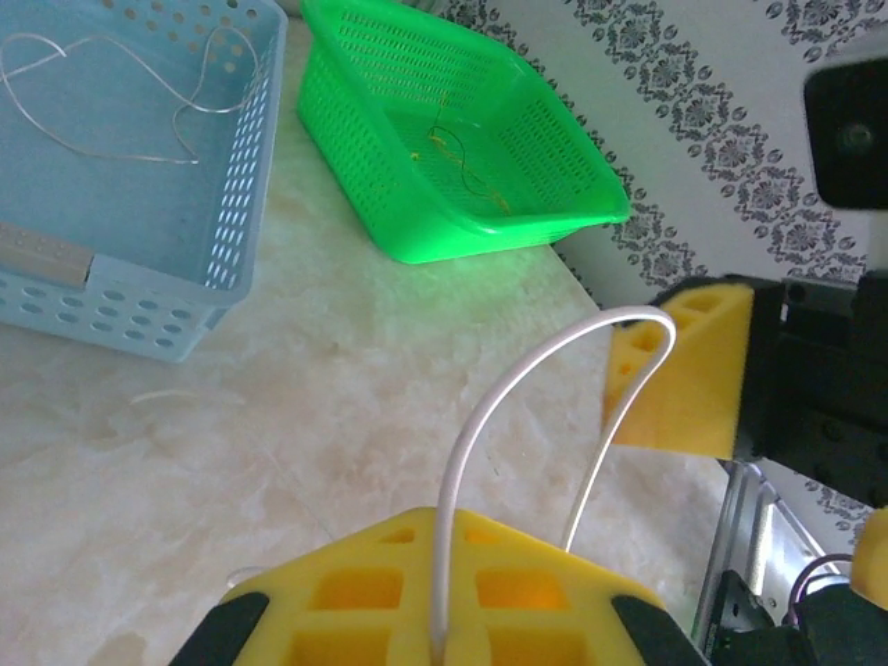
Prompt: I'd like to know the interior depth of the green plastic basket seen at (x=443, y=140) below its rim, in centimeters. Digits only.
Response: 9.1

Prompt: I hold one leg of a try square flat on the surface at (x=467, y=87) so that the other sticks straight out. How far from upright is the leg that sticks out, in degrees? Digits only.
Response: 78

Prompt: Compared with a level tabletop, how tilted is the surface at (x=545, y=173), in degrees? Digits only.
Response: 80

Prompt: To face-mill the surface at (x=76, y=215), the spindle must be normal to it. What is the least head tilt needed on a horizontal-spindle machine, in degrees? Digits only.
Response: 89

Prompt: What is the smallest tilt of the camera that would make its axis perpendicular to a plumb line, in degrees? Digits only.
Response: 38

